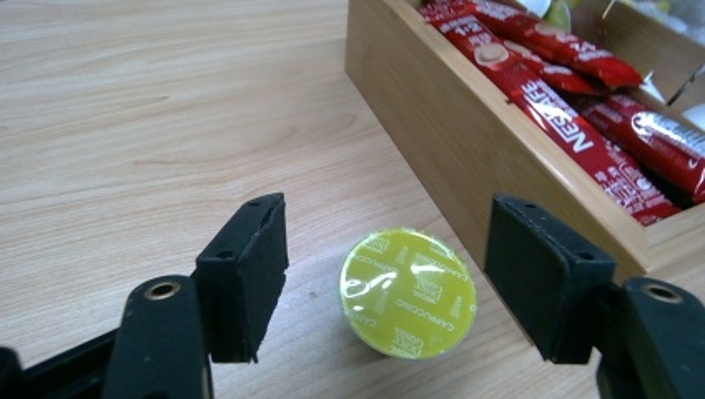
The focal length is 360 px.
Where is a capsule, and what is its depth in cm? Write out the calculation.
Location: (408, 293)
Opposite edges: (340, 293), (474, 293)
Apparent size = 474 - 340 = 134 px
Real size ≈ 5.2 cm
Depth = focal length * real size / apparent size = 360 * 5.2 / 134 = 14.0 cm
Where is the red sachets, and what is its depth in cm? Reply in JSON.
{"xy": [574, 92], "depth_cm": 15.4}
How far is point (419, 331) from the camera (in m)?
0.13
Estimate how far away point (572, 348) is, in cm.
6.1
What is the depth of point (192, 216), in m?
0.19
